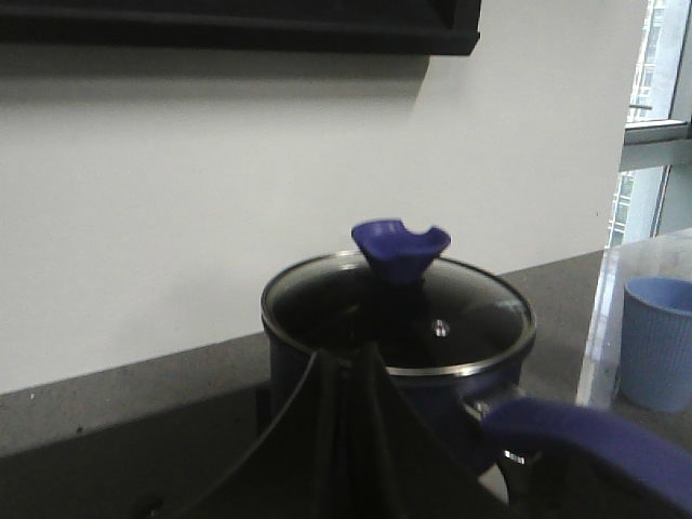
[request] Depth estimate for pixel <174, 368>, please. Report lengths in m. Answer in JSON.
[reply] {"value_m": 0.530}
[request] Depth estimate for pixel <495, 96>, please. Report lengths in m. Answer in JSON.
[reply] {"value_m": 0.659}
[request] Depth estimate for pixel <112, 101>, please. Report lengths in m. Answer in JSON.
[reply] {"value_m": 0.449}
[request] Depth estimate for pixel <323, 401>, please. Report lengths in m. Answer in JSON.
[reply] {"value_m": 0.088}
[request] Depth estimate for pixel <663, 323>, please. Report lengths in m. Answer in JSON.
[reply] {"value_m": 0.443}
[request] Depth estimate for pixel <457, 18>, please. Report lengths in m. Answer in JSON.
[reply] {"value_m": 0.515}
